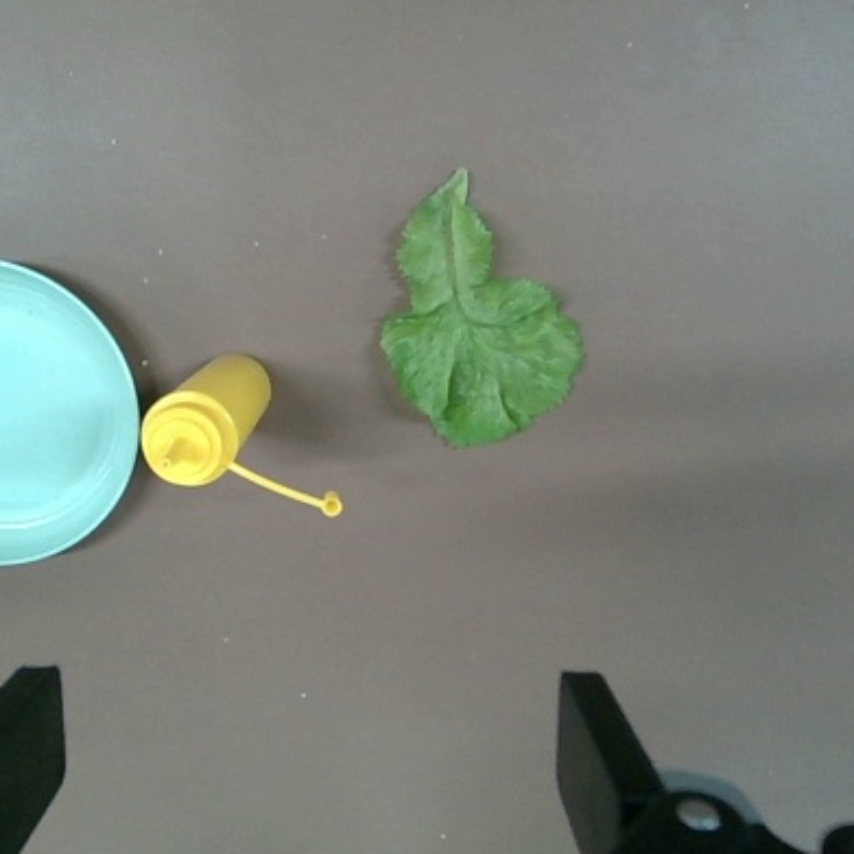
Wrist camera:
From the point of view of a person staring straight into this camera, is the yellow squeeze bottle at 197,429 toward their right or left?
[a] left
[b] right
b
If this shot were printed on clear film and looked at from the back, would the green lettuce leaf appear on the right or left of the yellow squeeze bottle at 197,429?
[a] right
[b] left
b
Suppose someone nudged the green lettuce leaf farther from the gripper. In the camera's view, would it shift right or left?
[a] left
[b] right
b
